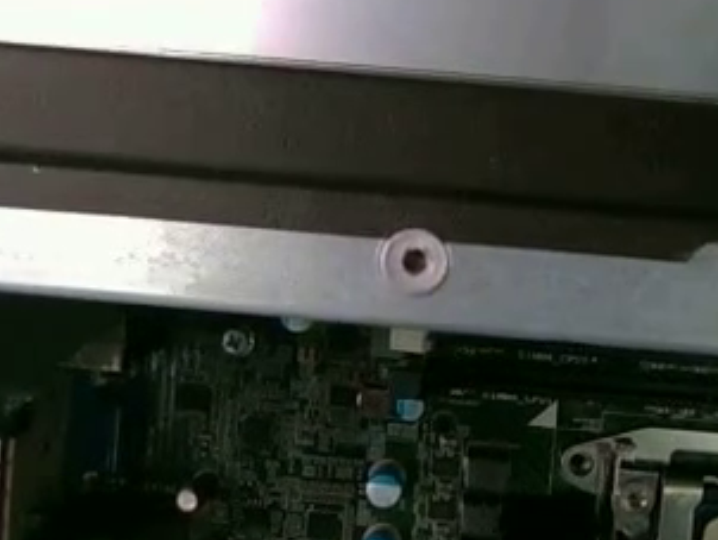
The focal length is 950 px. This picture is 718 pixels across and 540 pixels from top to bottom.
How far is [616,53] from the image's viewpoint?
0.741 feet

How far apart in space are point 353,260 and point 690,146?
27 millimetres

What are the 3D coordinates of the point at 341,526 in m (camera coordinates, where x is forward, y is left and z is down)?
(0.232, 0.003, 0.060)

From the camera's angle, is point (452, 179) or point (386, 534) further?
point (386, 534)

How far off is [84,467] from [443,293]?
177 millimetres

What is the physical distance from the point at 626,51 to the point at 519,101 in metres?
0.17

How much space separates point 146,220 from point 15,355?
9.0cm

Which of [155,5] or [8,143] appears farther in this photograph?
[155,5]

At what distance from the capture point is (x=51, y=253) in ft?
0.25

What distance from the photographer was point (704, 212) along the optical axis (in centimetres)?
6.8

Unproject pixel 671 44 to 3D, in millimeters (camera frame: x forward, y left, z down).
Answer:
(224, -78, -56)

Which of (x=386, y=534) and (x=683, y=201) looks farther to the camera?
(x=386, y=534)

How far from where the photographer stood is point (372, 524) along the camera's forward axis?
231 mm

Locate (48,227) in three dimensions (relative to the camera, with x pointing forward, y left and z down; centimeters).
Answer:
(7.5, 2.3, -0.3)

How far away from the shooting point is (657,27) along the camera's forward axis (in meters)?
0.22

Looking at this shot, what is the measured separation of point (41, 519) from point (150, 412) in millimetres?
32

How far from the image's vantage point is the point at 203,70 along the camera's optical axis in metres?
0.07

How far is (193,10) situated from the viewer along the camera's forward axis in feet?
0.77

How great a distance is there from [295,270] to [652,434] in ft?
0.55

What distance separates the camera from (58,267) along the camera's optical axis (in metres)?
0.07

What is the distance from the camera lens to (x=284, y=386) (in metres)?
0.23
